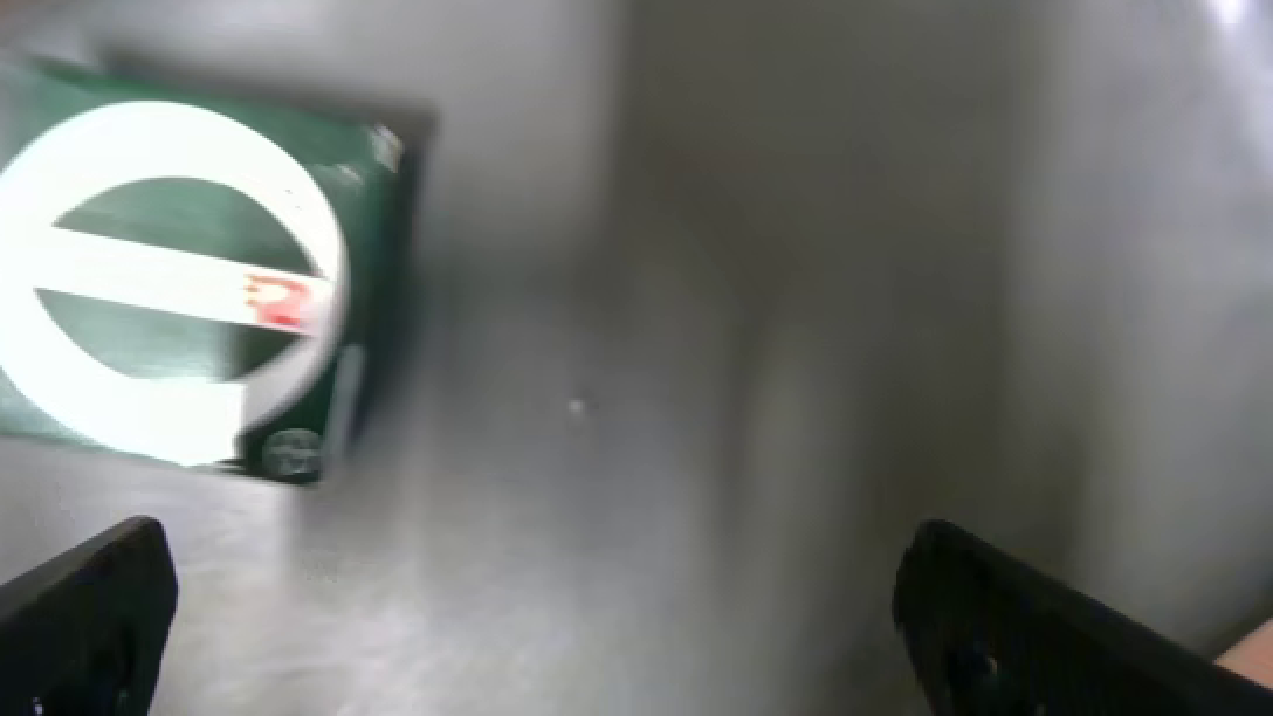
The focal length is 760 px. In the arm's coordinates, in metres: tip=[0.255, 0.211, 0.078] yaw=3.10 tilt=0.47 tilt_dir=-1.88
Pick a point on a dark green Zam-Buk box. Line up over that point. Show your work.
Dark green Zam-Buk box: at (179, 267)
Spot straight below the gripper: (486, 464)
Offset right in the picture ≈ -0.055 m
Offset up in the picture ≈ 0.038 m
Picture right, in the arm's axes = (cos(yaw), sin(yaw)) = (cos(3.10), sin(3.10)) = (-0.999, 0.042)
Picture up, in the arm's axes = (-sin(yaw), cos(yaw)) = (-0.042, -0.999)
Move = offset right × picture right + offset up × picture up = -0.055 × (-0.999, 0.042) + 0.038 × (-0.042, -0.999) = (0.053, -0.040) m
New position = tip + move = (0.255, 0.211) + (0.053, -0.040) = (0.308, 0.171) m
Length of the move = √(0.053² + (-0.040)²) = 0.066 m
Lined up already (within 0.02 m)? 0.066 ≥ 0.02, so no
